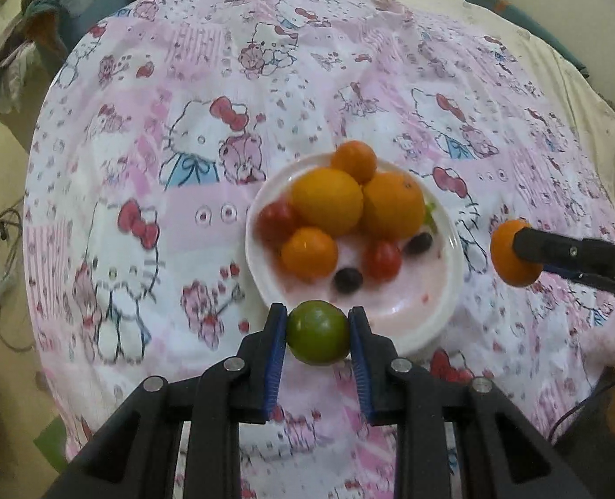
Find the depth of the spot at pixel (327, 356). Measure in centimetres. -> About 11.1 centimetres.
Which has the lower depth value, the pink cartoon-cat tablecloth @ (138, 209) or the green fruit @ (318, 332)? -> The green fruit.
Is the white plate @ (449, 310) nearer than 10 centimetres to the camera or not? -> No.
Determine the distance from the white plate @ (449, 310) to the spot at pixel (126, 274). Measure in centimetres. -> About 26.6 centimetres.
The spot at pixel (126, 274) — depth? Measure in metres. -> About 0.178 metres.
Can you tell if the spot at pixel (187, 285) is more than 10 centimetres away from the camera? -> Yes.
